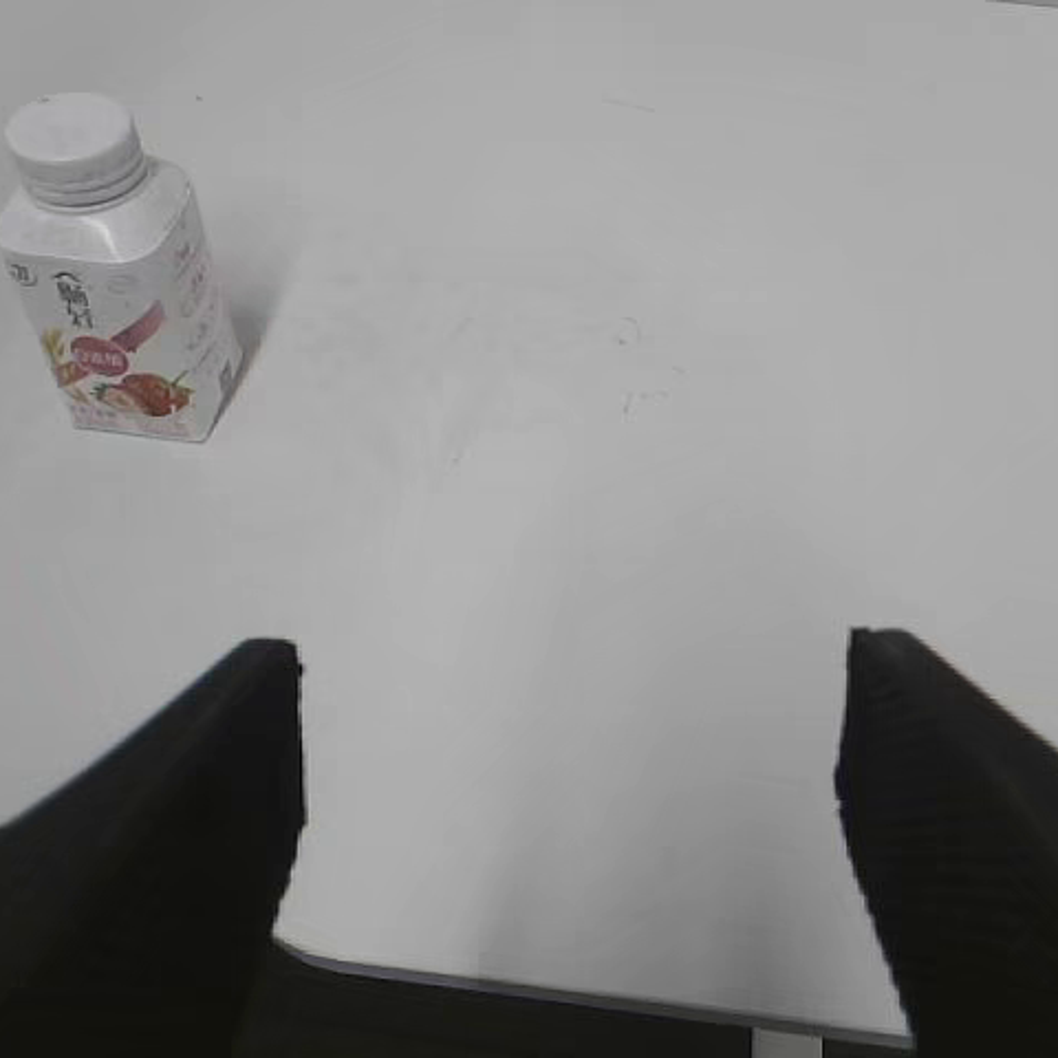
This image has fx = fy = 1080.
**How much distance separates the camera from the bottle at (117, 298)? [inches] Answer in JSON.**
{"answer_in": 14.7}

